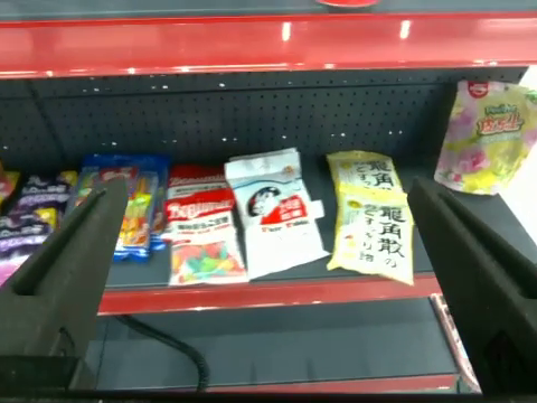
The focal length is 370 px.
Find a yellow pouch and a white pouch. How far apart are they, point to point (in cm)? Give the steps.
Yellow pouch: at (374, 213), depth: about 66.0 cm
White pouch: at (267, 207), depth: about 64.2 cm
Offset in the image plane: about 19.1 cm
Depth offset = 66.0 - 64.2 = 1.8 cm
Straight-line distance = sqrt(offset in the image plane^2 + depth offset^2) = sqrt(19.1^2 + 1.8^2) = 19.2 cm
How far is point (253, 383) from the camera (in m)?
0.86
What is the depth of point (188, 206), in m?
0.64
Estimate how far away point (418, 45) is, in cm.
29.3
